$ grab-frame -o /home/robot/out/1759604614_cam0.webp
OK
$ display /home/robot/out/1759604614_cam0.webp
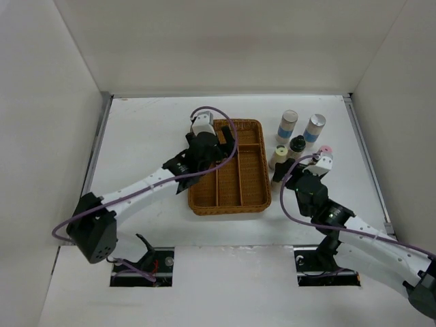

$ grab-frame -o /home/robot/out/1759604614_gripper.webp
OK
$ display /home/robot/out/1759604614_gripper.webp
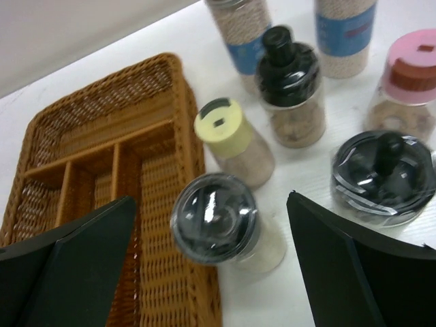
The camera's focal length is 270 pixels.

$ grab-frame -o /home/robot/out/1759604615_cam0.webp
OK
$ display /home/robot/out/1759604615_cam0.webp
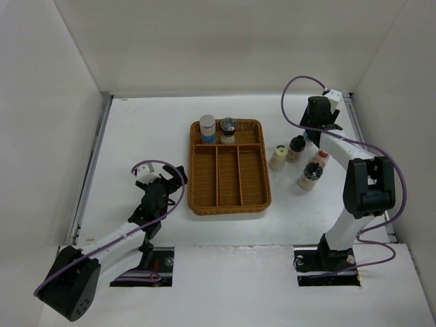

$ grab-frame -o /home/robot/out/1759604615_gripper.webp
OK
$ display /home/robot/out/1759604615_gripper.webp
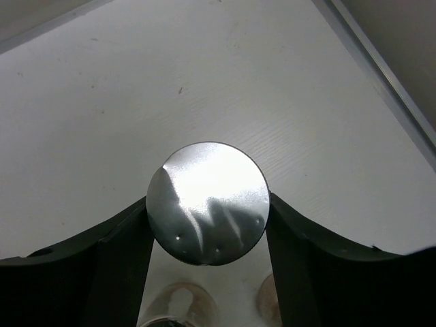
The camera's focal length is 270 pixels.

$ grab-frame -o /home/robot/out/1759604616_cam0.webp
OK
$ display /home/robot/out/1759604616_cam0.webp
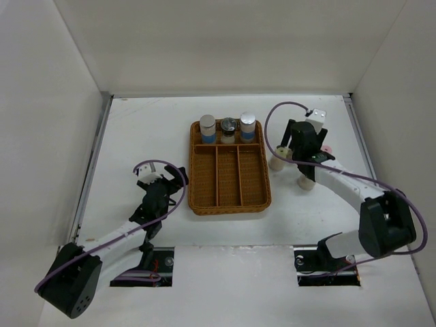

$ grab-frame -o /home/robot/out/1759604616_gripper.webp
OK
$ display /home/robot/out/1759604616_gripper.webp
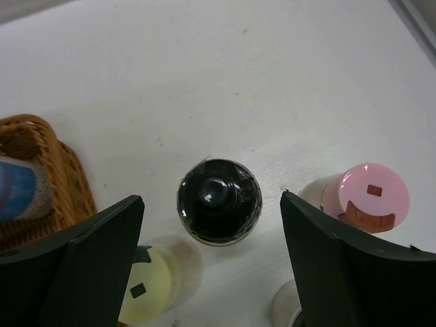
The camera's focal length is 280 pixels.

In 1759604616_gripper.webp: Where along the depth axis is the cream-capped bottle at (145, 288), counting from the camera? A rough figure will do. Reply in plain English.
172 mm.
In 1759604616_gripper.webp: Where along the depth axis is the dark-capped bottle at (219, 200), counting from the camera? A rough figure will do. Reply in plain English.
168 mm.
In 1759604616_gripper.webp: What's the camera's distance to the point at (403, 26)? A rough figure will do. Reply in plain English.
The camera is 339 mm from the point at (403, 26).
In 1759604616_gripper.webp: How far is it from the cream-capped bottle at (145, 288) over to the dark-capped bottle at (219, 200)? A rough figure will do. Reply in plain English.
Looks like 73 mm.
